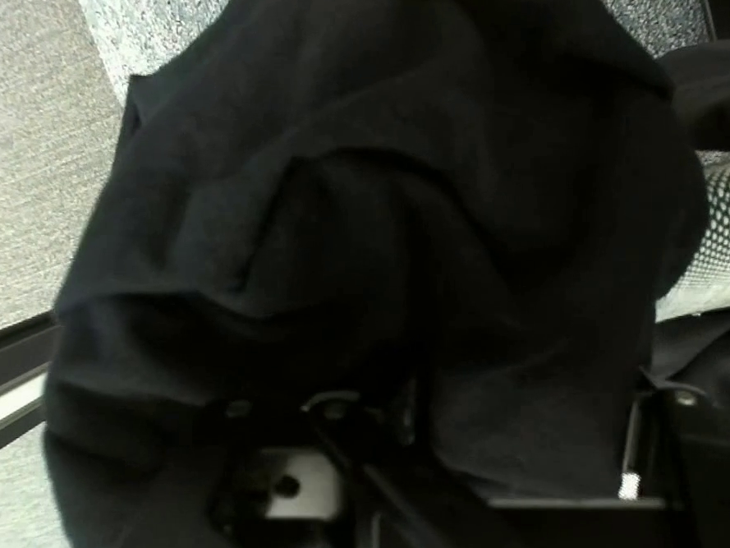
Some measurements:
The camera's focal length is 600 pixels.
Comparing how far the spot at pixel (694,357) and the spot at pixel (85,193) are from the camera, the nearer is the spot at pixel (694,357).
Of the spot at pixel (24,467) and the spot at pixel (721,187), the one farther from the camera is the spot at pixel (24,467).
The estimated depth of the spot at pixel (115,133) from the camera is 106.2 cm.
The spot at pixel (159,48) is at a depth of 100.8 cm.
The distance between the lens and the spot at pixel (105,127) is 106.1 cm.
